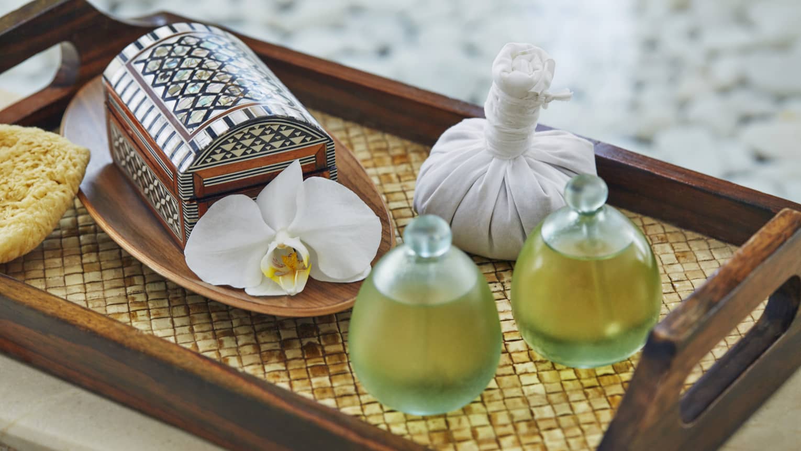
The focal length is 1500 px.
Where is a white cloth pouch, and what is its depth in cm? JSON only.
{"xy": [504, 161], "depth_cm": 78.1}
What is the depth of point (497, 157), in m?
0.782
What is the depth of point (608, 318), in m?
0.695
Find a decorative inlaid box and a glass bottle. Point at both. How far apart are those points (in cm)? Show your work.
Decorative inlaid box: at (204, 122), depth ≈ 75.6 cm
Glass bottle: at (424, 325), depth ≈ 66.2 cm
Gap in the image plane ≈ 14.5 cm
Depth gap = 75.6 - 66.2 = 9.4 cm
Straight-line distance = sqrt(gap in the image plane^2 + depth gap^2) = sqrt(14.5^2 + 9.4^2) = 17.3 cm
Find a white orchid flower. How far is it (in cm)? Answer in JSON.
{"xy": [284, 237], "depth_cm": 75.1}
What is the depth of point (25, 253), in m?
0.785
